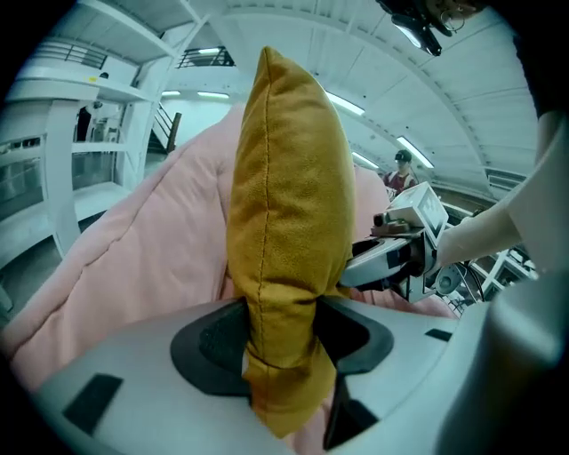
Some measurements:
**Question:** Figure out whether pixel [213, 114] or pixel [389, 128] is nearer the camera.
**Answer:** Pixel [389, 128]

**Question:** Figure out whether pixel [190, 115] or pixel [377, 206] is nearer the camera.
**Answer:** Pixel [377, 206]

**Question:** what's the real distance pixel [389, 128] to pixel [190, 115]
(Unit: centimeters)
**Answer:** 637cm

